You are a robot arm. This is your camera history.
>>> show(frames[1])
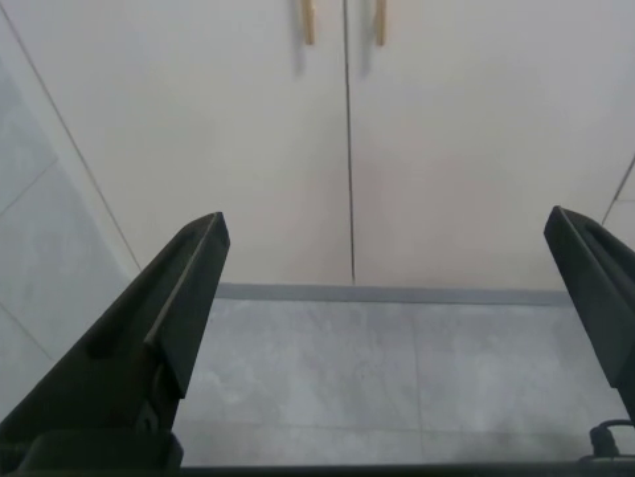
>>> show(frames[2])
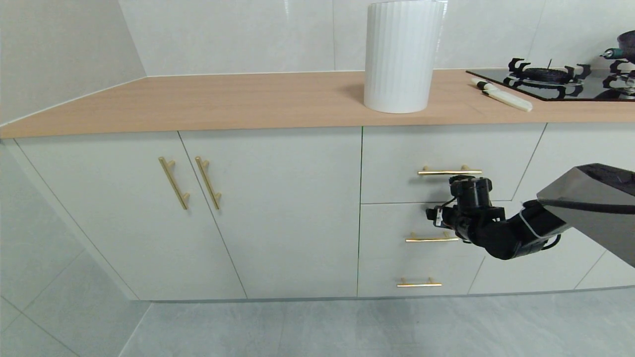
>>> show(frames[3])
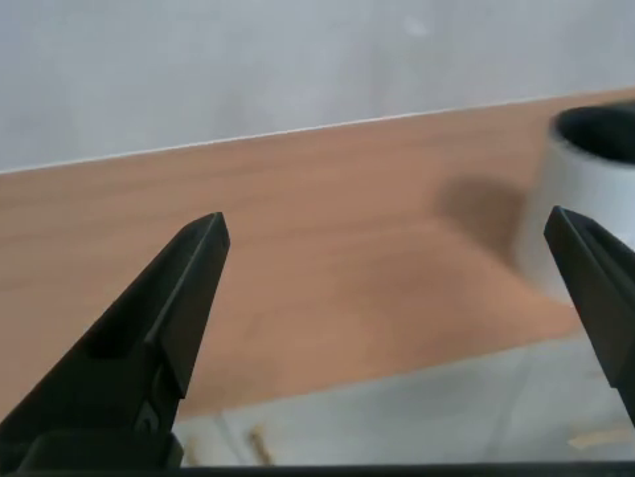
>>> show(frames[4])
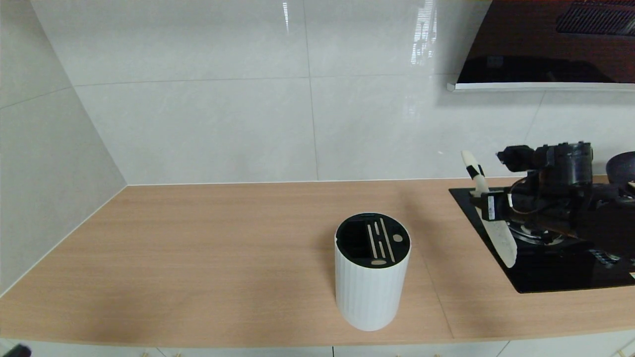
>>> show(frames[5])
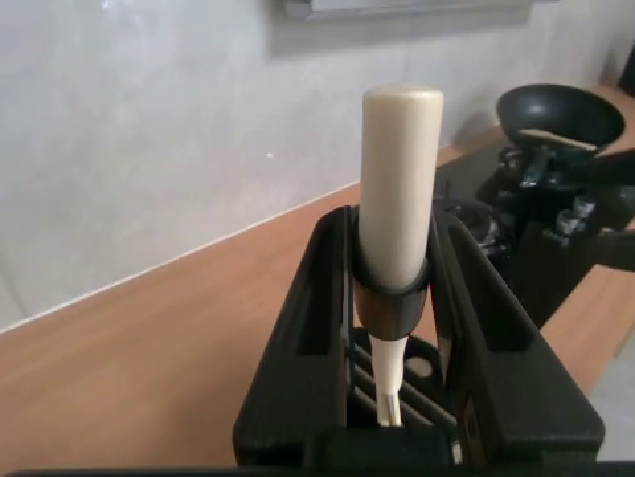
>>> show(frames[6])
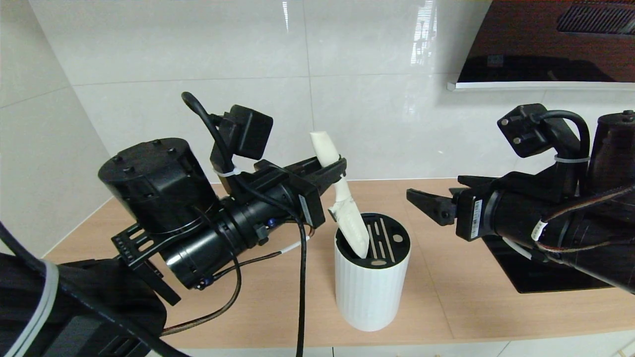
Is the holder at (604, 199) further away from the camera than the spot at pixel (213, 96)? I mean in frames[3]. no
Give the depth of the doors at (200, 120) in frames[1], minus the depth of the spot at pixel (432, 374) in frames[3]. 9.6 centimeters
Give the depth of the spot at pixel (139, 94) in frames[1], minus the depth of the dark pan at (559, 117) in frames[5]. -41.0 centimeters
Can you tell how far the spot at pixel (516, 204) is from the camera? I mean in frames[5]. roughly 79.3 centimeters
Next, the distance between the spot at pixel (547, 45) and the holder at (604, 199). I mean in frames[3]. roughly 63.9 centimeters
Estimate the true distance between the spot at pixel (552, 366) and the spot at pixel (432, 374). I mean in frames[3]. roughly 21.6 centimeters
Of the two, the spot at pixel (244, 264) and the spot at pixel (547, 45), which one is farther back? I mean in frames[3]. the spot at pixel (547, 45)
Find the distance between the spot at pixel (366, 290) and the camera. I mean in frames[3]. roughly 57.6 centimeters
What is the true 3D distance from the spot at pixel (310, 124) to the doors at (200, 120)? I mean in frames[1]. roughly 15.3 centimeters
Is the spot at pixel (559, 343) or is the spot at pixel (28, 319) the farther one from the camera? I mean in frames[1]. the spot at pixel (559, 343)
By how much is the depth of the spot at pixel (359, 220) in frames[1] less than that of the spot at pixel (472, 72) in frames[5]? 31.6 centimeters
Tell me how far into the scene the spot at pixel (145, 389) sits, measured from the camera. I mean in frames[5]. roughly 53.4 centimeters
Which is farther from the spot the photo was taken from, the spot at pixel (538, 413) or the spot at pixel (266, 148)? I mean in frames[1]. the spot at pixel (538, 413)
